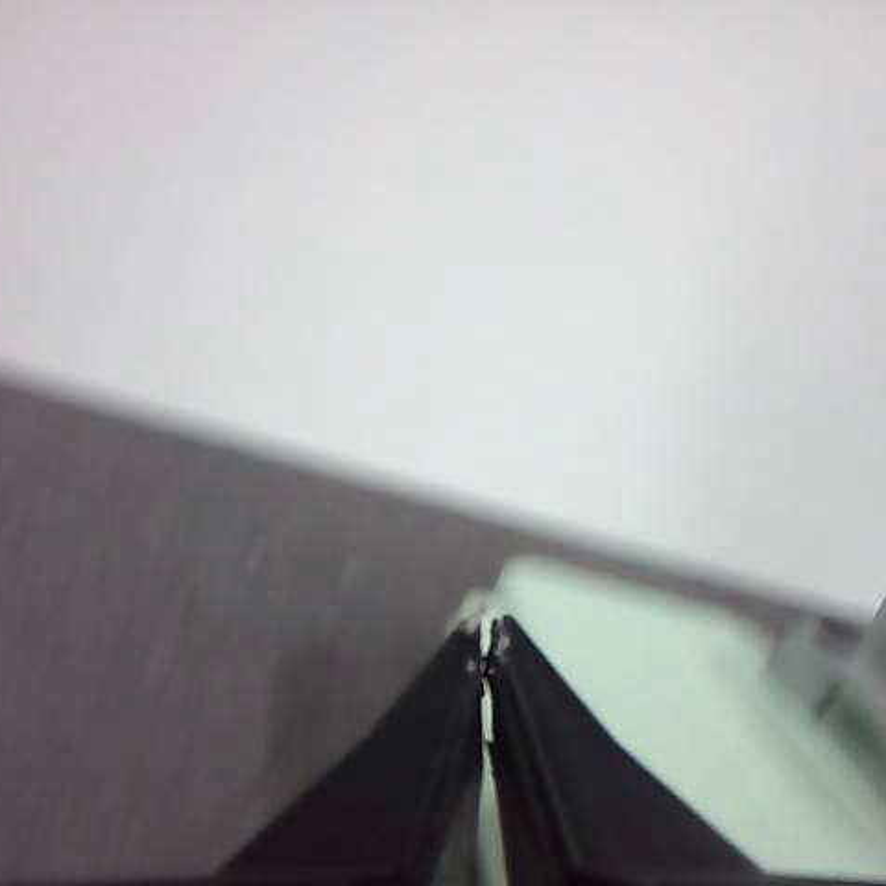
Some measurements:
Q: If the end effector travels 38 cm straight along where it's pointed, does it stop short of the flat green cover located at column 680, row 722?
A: nope
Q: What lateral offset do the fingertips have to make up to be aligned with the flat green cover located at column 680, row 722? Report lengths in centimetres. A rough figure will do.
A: right: 8 cm
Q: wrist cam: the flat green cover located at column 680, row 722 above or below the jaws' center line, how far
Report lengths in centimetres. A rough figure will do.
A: down: 16 cm
